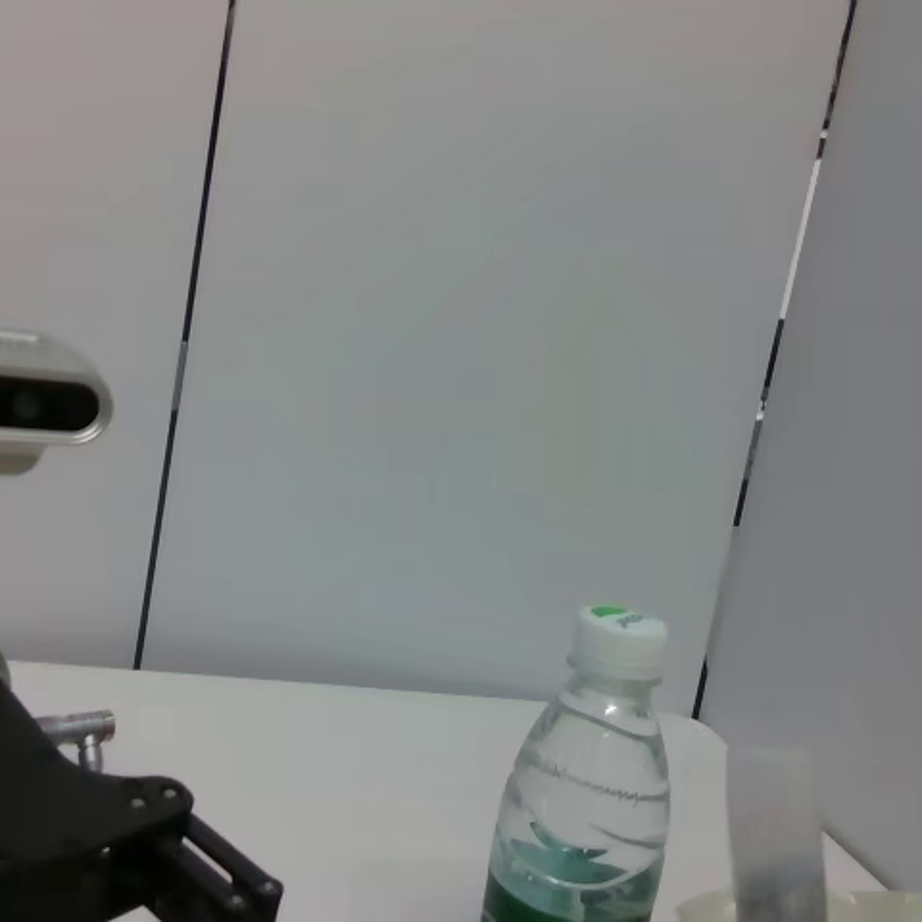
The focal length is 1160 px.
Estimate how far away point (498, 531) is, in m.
0.824
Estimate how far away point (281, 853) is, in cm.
56.1
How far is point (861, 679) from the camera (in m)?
0.701
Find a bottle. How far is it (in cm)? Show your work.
Position in the image: (594, 788)
Opposite edges: (515, 758), (667, 781)
Apparent size = sqrt((667 - 515)^2 + (781 - 758)^2) = 154 px
Actual size: about 5.3 cm
Depth = focal length * actual size / apparent size = 1160 * 5.3 / 154 = 39.9 cm
